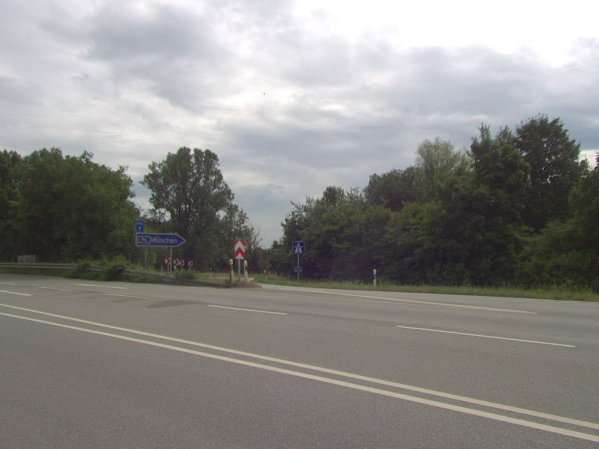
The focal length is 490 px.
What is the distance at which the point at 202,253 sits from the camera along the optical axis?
63.7 meters

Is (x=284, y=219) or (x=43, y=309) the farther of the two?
(x=284, y=219)

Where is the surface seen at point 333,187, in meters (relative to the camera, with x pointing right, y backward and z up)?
(4.25, -61.44, 4.44)

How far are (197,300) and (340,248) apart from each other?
20588mm

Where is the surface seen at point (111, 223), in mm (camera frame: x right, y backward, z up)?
(-11865, -30922, 43)

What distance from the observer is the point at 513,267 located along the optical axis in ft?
89.0

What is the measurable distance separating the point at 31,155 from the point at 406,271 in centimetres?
2481

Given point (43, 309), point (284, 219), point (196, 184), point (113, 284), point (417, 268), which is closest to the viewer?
point (43, 309)

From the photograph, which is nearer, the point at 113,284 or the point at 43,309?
the point at 43,309

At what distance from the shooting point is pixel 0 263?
39674 mm

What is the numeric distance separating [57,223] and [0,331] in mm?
26072

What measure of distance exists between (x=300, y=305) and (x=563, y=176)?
26763 millimetres

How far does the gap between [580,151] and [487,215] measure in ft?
32.7

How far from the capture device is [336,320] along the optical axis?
33.3 ft

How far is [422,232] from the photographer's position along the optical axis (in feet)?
106

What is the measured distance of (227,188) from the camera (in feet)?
244

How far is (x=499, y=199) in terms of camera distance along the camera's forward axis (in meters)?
28.7

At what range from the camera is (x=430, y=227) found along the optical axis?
103ft

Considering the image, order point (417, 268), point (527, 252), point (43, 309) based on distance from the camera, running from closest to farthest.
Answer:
point (43, 309), point (527, 252), point (417, 268)

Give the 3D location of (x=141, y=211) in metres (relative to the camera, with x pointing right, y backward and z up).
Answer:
(-10.35, -32.02, 0.81)

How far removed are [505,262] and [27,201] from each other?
31.5 metres

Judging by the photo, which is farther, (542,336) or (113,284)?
(113,284)

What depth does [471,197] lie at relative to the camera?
95.4 feet
